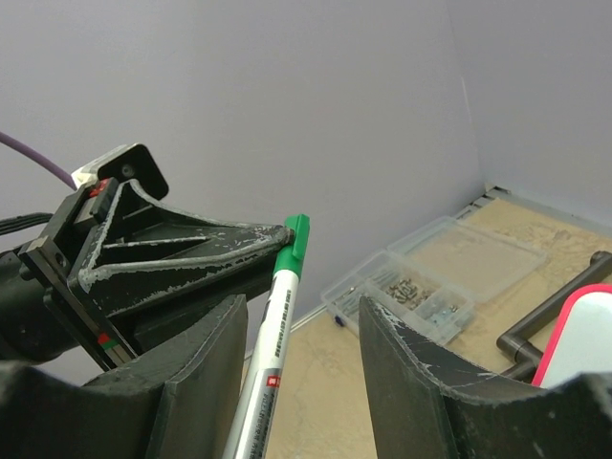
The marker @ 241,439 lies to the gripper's left.
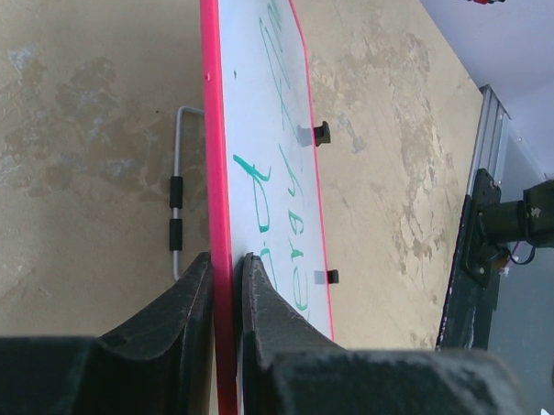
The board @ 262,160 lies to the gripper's right.
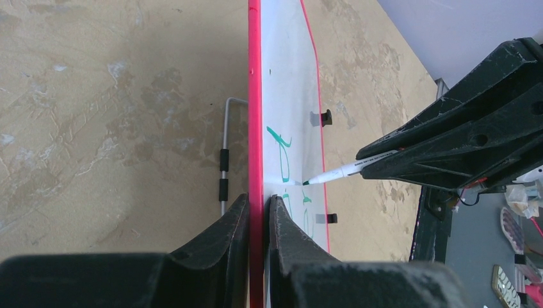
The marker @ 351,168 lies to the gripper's right.
